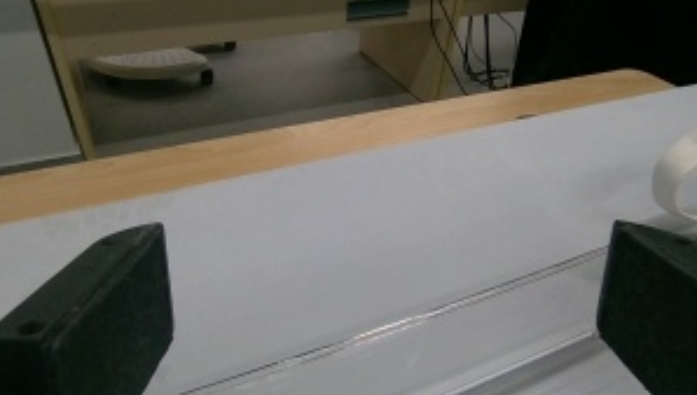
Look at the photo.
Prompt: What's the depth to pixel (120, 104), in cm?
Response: 173.9 centimeters, roughly.

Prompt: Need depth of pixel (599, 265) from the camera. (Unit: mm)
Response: Looks like 349 millimeters.

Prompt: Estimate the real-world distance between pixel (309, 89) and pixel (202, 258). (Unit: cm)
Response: approx 164.6 centimeters

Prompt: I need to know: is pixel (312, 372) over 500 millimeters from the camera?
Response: nope

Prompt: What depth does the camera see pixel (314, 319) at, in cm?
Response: That's 29.6 centimeters.

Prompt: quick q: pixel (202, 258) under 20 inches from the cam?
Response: yep

